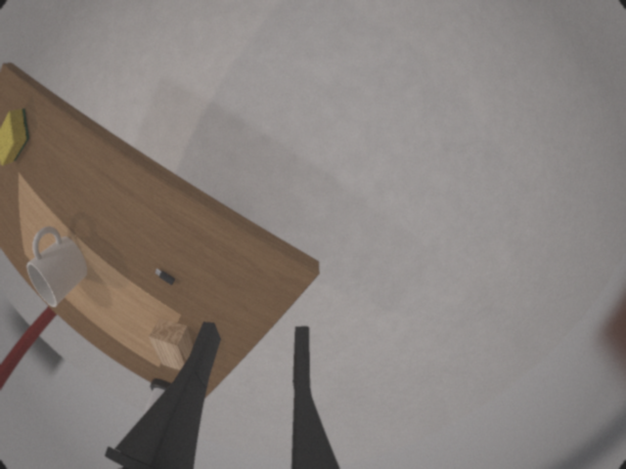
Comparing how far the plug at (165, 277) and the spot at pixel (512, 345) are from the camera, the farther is the spot at pixel (512, 345).
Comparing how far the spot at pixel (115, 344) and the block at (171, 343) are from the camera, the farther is the spot at pixel (115, 344).
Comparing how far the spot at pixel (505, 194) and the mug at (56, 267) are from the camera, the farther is the spot at pixel (505, 194).
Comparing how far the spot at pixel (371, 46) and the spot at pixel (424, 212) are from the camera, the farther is the spot at pixel (424, 212).
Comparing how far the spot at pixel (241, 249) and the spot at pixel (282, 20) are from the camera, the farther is the spot at pixel (282, 20).
